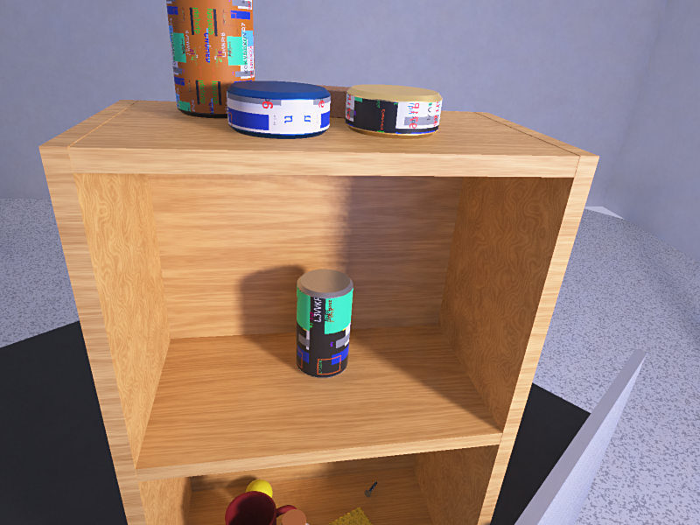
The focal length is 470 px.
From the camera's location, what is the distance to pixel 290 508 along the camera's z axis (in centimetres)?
64.8

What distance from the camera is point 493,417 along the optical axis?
53.4 centimetres

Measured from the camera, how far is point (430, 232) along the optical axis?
62.7cm

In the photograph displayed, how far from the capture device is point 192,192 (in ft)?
1.796

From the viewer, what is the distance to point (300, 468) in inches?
30.98

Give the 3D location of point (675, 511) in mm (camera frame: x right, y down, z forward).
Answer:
(1224, 937, 1766)

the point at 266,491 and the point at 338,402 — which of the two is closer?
the point at 338,402

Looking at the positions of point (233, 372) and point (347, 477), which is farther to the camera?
point (347, 477)

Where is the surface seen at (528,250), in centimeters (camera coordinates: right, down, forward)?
(17.3, -1.2, 45.6)

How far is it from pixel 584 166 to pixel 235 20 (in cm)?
31.7

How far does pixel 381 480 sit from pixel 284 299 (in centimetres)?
39.5

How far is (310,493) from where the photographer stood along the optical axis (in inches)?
30.63

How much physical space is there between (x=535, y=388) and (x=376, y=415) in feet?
2.237

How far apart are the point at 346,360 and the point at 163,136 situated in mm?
345

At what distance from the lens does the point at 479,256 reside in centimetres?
55.8

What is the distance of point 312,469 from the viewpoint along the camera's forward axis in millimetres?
793

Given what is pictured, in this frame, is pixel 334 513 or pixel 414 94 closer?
pixel 414 94
